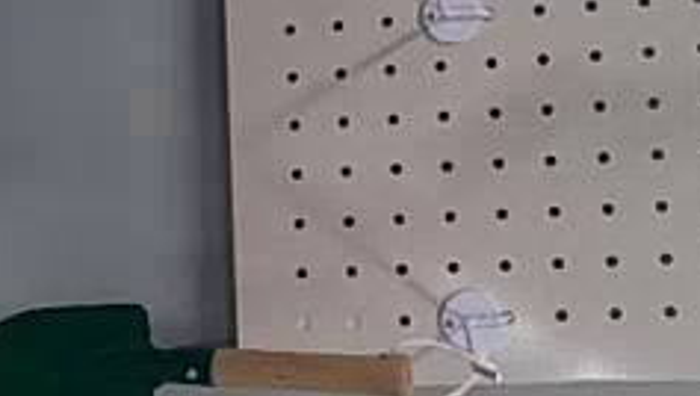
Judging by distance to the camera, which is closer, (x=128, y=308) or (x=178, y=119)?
(x=128, y=308)

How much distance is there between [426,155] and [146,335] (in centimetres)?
18.5

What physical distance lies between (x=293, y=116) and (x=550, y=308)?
183 millimetres

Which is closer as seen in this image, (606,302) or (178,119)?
(606,302)

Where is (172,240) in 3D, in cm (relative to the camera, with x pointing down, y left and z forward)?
(2.8, 11.7, 41.5)

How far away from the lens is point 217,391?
411 millimetres

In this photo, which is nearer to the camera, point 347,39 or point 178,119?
point 347,39

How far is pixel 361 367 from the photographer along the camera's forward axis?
28.5 centimetres

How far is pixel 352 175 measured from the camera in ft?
1.240

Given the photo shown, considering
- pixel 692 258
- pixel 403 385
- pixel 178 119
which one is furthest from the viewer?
pixel 178 119

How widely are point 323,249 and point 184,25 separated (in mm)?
178

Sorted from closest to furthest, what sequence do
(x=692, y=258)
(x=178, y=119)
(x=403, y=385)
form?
(x=403, y=385) < (x=692, y=258) < (x=178, y=119)

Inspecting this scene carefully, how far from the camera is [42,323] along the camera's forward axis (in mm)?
293

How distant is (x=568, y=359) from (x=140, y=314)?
23.6 cm

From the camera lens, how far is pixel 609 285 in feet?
1.227

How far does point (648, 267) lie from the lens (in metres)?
0.373

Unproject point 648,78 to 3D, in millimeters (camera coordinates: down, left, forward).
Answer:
(-68, -167, 374)

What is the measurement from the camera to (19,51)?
0.417 meters

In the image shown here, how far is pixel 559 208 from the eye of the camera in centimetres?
37.5

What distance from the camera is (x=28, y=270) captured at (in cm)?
41.8

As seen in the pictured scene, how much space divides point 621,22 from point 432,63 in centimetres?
10.8

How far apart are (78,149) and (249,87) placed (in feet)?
0.435

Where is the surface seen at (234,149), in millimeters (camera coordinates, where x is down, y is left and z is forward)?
(-30, 70, 381)
